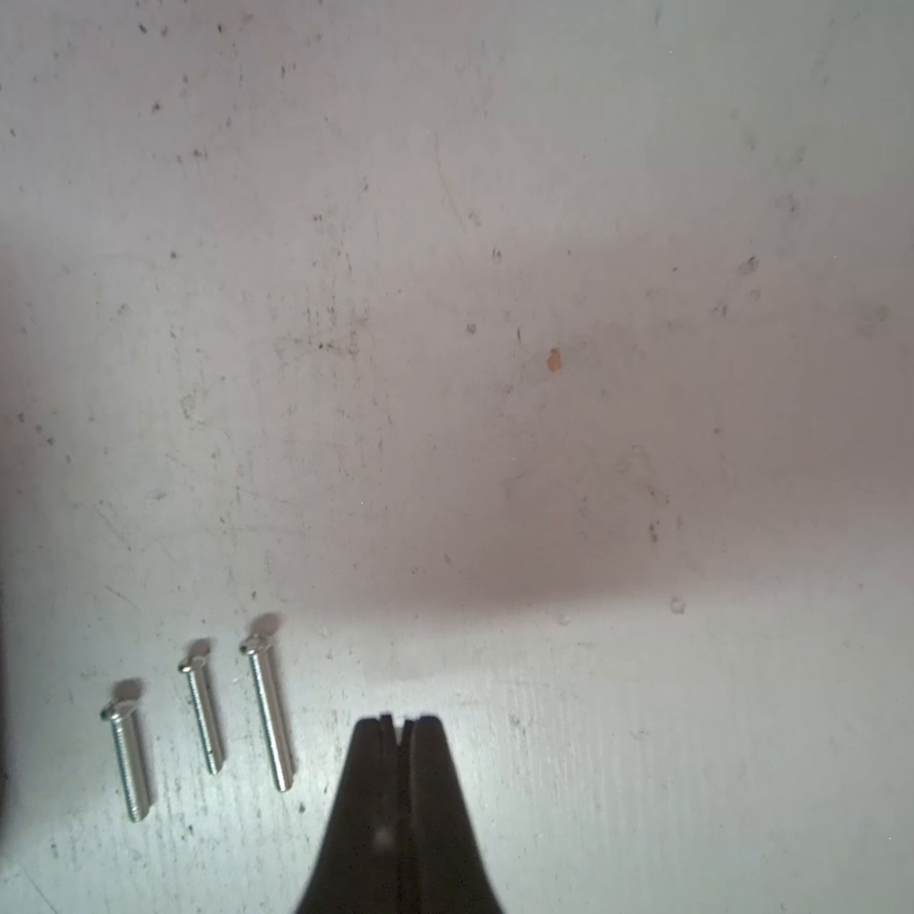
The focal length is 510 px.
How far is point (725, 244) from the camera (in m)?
0.16
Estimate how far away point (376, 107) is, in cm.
15.7
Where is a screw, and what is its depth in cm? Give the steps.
Position in the image: (121, 709)
Edge pixels: (117, 701), (134, 821)
Span in the image = √((134 − 117)² + (821 − 701)²) = 121 px
Real span ≈ 3.4 cm
Distance from the camera = focal length × real span / span in the image = 510 × 3.4 / 121 = 14.3 cm
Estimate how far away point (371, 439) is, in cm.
15.5
